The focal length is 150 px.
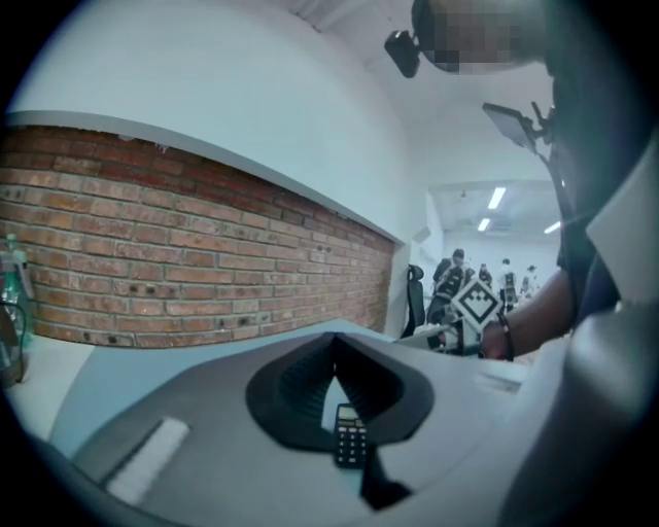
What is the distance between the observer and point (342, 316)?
1023 mm

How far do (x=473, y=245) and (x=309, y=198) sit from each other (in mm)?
6375

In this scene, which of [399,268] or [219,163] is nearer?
[219,163]

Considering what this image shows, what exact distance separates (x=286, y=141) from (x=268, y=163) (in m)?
0.133

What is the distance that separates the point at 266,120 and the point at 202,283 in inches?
23.96

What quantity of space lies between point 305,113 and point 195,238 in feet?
2.196

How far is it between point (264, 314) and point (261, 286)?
124mm

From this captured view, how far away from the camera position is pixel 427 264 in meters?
3.399

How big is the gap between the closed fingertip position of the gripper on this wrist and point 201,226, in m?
0.569

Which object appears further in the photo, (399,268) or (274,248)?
(399,268)

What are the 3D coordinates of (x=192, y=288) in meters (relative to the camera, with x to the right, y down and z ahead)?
(-0.460, 0.101, 0.418)

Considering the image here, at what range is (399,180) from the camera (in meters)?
1.352

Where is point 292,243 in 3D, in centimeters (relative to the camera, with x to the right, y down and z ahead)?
(-17.2, -7.1, 71.4)

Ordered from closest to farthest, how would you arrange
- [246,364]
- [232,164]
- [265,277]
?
1. [246,364]
2. [232,164]
3. [265,277]

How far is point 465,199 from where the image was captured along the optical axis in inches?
120.26

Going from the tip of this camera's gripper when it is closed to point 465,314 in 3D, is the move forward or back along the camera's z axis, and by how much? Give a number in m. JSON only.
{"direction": "forward", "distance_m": 0.070}

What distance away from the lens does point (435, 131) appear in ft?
4.644

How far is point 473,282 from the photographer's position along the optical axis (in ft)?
0.639

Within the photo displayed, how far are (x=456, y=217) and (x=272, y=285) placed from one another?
565.7cm

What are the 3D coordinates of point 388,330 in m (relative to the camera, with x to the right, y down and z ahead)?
(0.633, 0.783, 1.547)

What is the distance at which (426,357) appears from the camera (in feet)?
0.214

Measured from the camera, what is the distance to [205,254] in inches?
17.71

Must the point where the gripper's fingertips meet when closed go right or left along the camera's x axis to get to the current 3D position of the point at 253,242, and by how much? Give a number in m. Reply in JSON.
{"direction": "left", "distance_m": 0.307}

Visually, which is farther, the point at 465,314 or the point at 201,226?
the point at 201,226

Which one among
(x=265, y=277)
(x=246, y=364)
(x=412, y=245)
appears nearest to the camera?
(x=246, y=364)

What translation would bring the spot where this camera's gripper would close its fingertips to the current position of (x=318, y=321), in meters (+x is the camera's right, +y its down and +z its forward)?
(-0.073, 0.309, 0.750)

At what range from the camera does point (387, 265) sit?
155.1 cm
